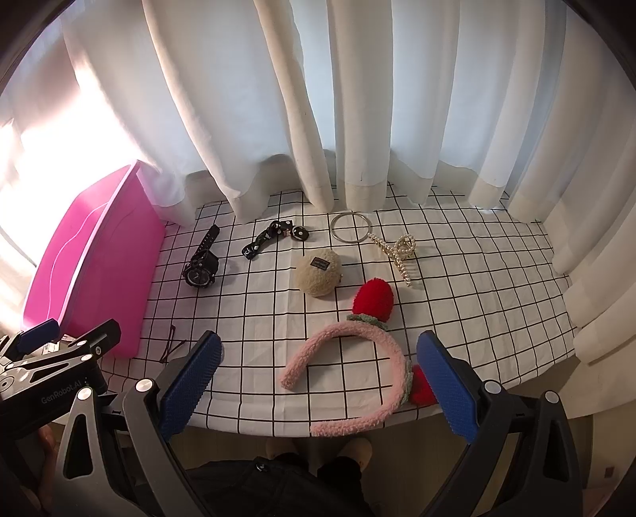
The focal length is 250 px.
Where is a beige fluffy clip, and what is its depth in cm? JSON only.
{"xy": [319, 273], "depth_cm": 34.3}
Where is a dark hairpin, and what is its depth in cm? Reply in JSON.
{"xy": [164, 356], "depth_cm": 32.8}
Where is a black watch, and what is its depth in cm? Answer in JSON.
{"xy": [202, 269], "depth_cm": 35.7}
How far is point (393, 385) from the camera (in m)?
0.276
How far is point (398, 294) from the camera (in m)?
0.359
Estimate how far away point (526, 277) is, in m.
0.348
